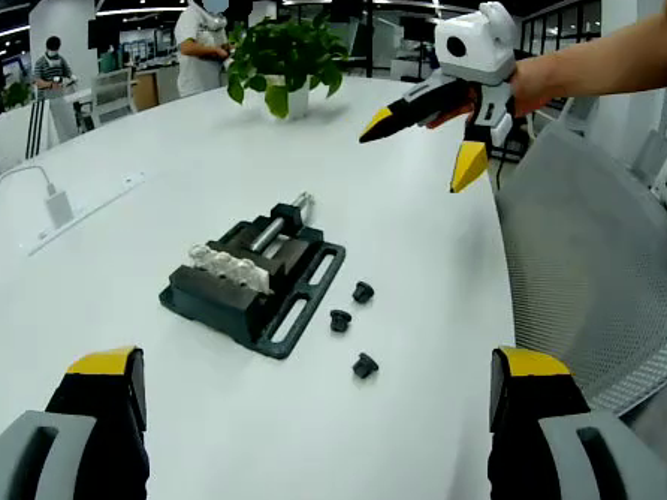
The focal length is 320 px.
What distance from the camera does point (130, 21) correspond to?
3.93m

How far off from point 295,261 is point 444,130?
0.73 metres

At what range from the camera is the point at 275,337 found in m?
0.25

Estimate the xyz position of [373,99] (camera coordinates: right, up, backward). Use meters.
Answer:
(0.165, 0.593, -1.151)

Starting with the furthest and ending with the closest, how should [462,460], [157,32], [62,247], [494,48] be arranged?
[157,32], [62,247], [494,48], [462,460]

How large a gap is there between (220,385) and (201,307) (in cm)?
6.5

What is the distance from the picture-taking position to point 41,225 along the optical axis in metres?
0.35

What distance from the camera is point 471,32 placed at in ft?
0.70

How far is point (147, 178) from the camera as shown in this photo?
49.6cm

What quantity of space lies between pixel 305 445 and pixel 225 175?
0.45 m

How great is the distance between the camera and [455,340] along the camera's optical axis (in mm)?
257

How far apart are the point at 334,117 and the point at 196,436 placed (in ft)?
2.84

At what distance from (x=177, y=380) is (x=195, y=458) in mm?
67

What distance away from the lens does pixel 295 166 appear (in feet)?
1.80

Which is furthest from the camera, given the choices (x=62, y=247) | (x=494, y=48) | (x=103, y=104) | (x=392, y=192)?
(x=103, y=104)

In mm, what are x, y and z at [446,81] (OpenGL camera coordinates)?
(124, 176, -288)

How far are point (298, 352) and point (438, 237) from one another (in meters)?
0.24

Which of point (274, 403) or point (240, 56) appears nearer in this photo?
point (274, 403)

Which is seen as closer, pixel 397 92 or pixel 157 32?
pixel 397 92

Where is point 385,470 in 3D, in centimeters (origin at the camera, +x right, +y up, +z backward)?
(3.6, -14.4, -16.8)

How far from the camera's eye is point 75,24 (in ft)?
9.64

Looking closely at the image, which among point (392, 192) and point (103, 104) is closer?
point (392, 192)

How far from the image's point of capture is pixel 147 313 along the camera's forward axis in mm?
259
